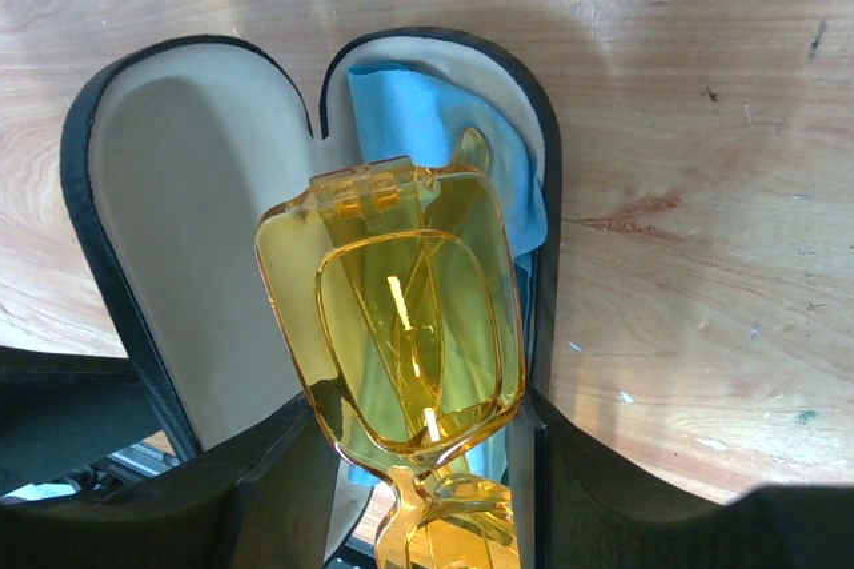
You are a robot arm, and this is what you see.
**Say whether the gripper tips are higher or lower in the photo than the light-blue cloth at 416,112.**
In the photo, the gripper tips appear lower than the light-blue cloth at 416,112.

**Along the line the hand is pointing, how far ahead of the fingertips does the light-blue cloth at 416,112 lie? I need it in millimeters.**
38mm more.

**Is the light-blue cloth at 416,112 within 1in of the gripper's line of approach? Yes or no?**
No.

